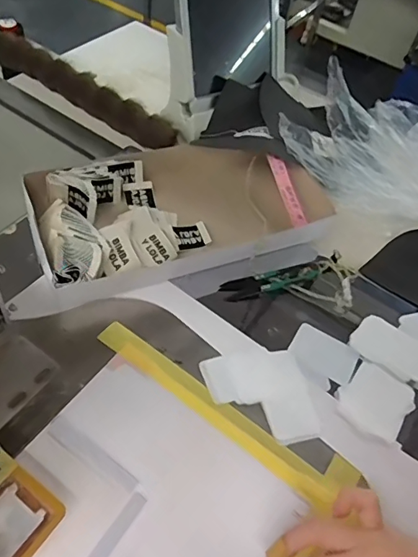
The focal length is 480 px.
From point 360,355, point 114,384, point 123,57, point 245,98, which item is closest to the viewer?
point 114,384

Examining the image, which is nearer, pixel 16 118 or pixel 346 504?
pixel 346 504

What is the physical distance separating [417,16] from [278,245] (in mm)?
1905

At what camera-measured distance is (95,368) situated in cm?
41.8

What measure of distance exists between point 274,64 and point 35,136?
328mm

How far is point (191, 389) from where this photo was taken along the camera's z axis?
1.380ft

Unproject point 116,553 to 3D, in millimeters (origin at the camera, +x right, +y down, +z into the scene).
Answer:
(-64, 190, 341)

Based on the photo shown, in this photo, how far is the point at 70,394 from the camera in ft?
1.327

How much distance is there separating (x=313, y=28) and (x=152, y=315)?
2.350 meters

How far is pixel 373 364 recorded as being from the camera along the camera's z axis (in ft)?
1.511

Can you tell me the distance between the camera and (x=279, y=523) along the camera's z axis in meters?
0.371

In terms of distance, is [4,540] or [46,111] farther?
[46,111]

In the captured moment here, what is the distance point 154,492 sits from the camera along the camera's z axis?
36.8cm

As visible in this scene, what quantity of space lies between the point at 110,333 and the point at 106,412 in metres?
0.071

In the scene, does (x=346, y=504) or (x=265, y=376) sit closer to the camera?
(x=346, y=504)

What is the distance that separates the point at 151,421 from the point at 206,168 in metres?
0.300

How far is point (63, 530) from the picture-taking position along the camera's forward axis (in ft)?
1.129

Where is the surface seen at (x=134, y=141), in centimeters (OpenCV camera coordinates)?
(-9.7, -18.0, 62.6)

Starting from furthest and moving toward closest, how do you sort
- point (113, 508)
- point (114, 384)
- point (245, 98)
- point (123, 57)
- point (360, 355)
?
1. point (123, 57)
2. point (245, 98)
3. point (360, 355)
4. point (114, 384)
5. point (113, 508)

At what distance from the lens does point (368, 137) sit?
1.896 ft

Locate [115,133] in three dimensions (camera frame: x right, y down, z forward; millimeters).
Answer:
(-125, -194, 637)

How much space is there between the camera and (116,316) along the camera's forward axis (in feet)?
1.475

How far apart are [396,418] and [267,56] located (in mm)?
471
